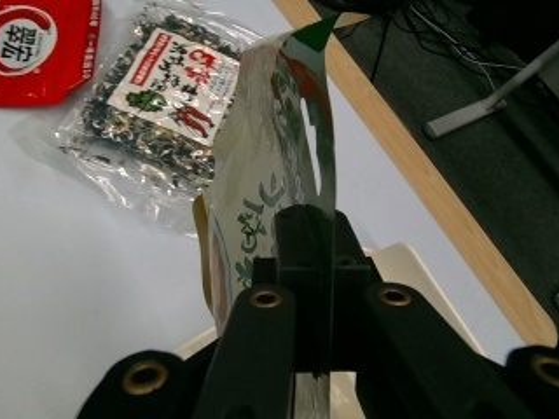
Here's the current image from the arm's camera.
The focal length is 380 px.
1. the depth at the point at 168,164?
Around 34.4 cm
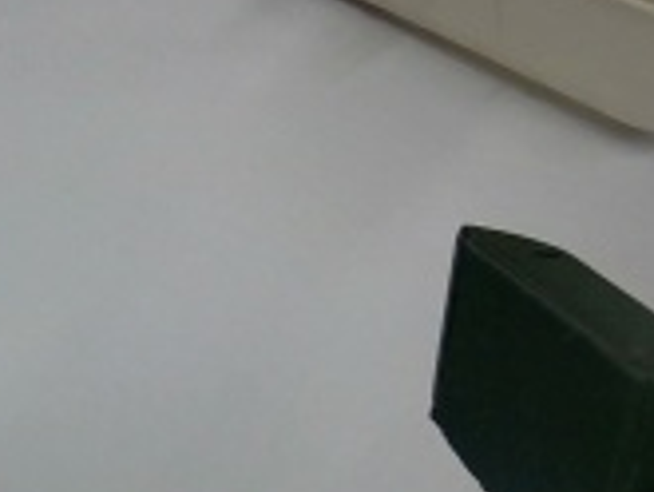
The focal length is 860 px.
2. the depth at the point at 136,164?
Around 30.8 cm
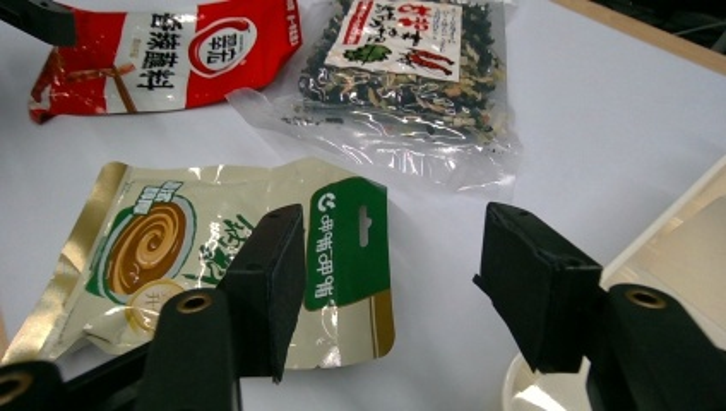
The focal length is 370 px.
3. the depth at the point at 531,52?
Around 32.7 cm
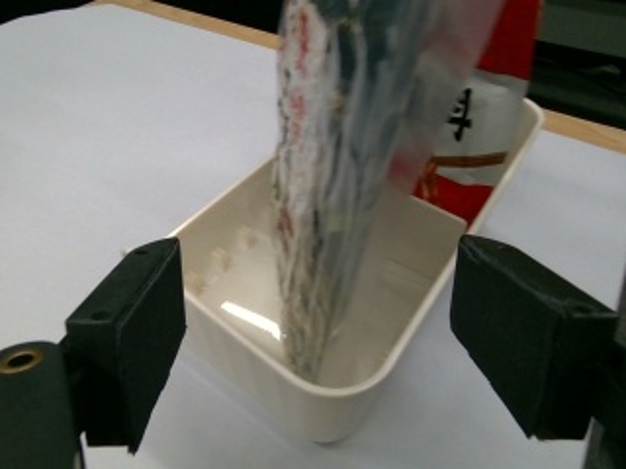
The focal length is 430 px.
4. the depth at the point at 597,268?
Around 30.5 cm
